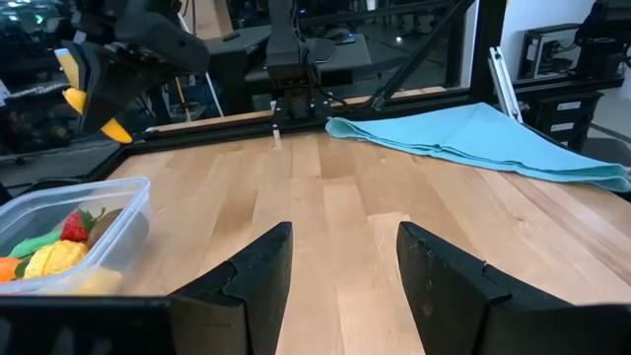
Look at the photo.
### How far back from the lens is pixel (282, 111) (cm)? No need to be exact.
67

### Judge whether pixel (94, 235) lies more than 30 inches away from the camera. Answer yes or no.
no

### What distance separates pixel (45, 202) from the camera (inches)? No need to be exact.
15

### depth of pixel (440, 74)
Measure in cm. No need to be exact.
347

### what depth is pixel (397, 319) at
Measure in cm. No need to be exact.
26

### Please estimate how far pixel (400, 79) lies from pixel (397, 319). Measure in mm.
468

